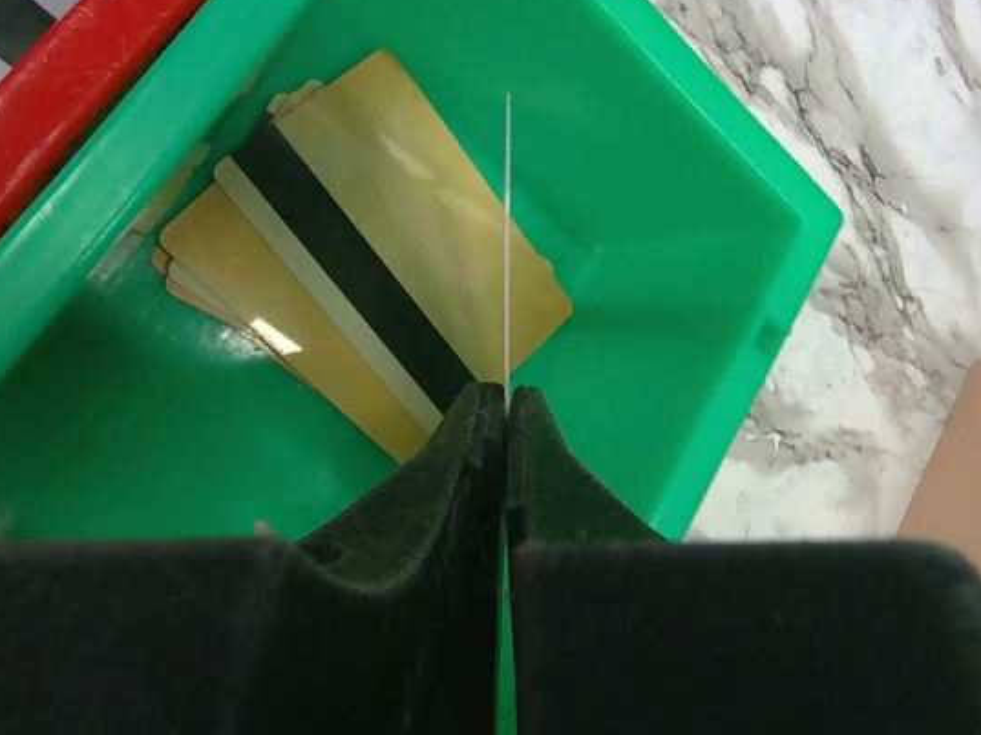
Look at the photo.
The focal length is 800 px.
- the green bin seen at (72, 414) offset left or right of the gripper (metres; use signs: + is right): -0.093
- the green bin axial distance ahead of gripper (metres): 0.008
